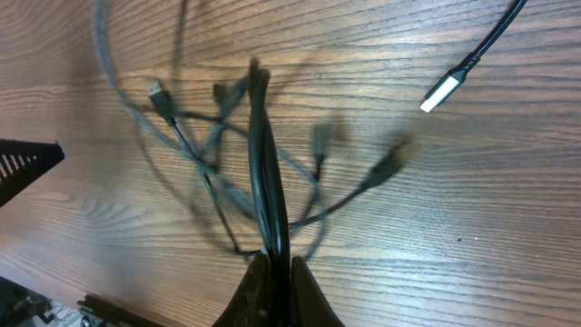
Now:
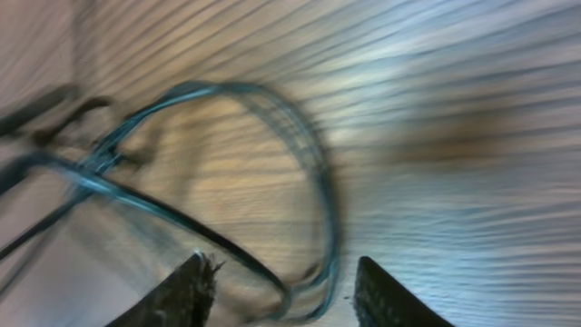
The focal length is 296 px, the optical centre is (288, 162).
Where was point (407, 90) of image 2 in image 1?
[405, 69]
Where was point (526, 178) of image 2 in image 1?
[463, 131]
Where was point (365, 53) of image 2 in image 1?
[384, 40]
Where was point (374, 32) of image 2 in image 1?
[392, 28]
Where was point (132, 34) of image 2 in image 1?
out of view
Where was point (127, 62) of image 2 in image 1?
[202, 14]
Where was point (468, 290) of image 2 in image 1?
[420, 196]
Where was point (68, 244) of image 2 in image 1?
[116, 155]
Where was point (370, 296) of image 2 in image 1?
on the gripper
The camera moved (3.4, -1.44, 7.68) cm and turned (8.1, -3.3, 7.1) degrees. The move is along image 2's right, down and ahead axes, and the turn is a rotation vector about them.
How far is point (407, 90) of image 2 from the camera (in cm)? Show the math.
Match in image 1: (405, 69)
Lens distortion: small
Corrected for the turn = (405, 69) rotated by (-8.1, 3.3, -7.1) degrees = (411, 97)
Parallax in y = 97 − 90 = 7 px, too small to triangulate
Depth by eye ≈ 12.1 cm
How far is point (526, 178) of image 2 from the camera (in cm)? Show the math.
Match in image 1: (463, 131)
Lens distortion: small
Corrected for the turn = (463, 131) rotated by (-8.1, 3.3, -7.1) degrees = (482, 149)
Parallax in x = 482 − 526 = -44 px
Pixels from centre = 482 − 288 = 194 px
Depth = (focal length × move right − pixels from centre × move ahead) / parallax = (296 × 3.4 − 194 × 7.68) / (-44) = (1006.4 − 1489.92) / (-44) = -483.52 / (-44) = 11.0 cm
